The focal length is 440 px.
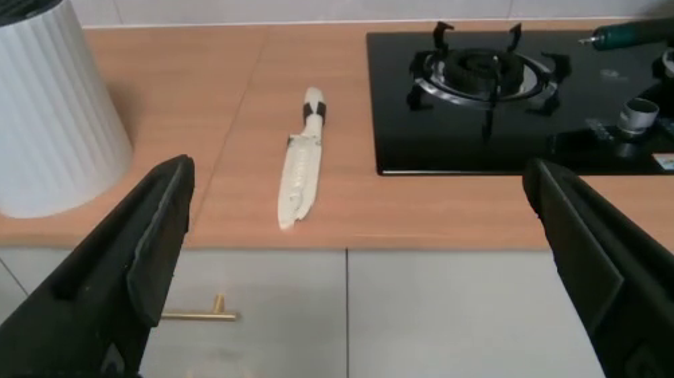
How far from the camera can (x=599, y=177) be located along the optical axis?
1.684 ft

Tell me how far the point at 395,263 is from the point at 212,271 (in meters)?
0.215

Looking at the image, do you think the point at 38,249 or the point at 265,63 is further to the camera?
the point at 265,63

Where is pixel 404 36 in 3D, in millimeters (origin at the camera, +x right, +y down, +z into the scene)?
(125, -284, 811)

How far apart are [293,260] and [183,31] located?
0.587 metres

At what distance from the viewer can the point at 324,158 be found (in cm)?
54.3

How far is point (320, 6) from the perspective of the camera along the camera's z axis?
91.3 cm

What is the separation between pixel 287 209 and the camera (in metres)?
0.472

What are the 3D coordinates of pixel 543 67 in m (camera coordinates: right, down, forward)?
(0.332, -0.196, 0.705)

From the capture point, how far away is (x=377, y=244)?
463 mm

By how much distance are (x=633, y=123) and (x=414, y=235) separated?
1.101 ft

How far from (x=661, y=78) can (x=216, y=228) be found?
2.306 feet

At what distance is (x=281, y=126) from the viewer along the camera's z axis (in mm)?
597

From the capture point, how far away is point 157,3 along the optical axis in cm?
90.5

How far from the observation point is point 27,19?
0.376m

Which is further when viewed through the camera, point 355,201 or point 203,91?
point 203,91

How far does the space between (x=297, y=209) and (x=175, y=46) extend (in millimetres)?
505

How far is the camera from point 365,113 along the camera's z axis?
619 millimetres

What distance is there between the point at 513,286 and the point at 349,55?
463 mm

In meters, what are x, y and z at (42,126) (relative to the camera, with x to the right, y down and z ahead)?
(-0.291, -0.062, 0.423)
